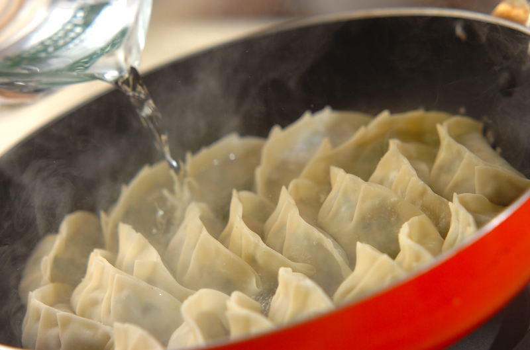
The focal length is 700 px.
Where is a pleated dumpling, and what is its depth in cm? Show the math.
Position in the image: (375, 144)
Endpoints: (301, 176), (448, 114)
Span in the image = sqrt((448 - 301)^2 + (176 - 114)^2) = 160 px
True span ≈ 7.5 cm
Distance from the camera = focal length * true span / span in the image = 700 * 7.5 / 160 = 32.8 cm
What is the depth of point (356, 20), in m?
0.35
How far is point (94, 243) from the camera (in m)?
0.32
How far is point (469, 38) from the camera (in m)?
0.32
